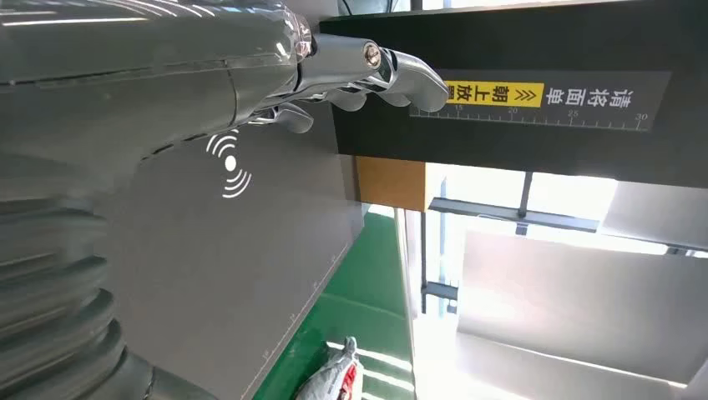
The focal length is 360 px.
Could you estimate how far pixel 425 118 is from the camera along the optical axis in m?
0.34
